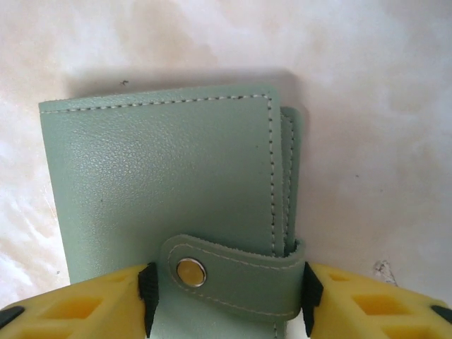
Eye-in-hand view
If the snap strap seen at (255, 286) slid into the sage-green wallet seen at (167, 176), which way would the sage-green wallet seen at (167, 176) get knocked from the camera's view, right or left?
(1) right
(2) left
2
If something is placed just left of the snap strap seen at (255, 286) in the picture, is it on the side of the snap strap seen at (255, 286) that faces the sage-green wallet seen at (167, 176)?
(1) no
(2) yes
2
